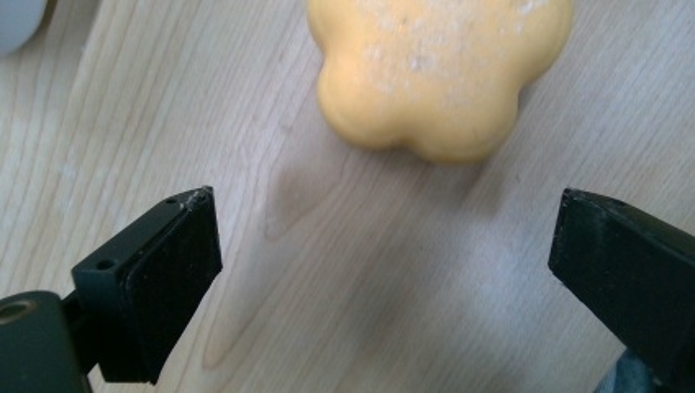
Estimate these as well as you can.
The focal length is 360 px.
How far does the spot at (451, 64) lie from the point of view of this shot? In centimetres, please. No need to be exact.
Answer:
8 cm.
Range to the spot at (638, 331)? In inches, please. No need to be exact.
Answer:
3 in.
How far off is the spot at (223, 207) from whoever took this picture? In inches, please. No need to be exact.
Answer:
5 in.
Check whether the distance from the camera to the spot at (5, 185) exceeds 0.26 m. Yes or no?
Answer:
No.
